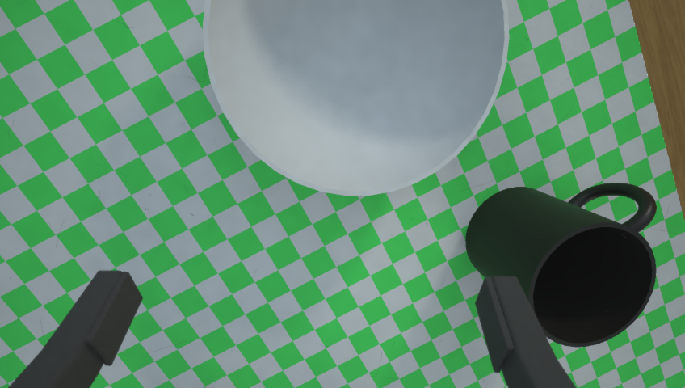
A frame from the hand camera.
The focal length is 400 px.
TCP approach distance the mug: 144 mm.
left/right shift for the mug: 199 mm to the right.
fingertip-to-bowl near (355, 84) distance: 223 mm.
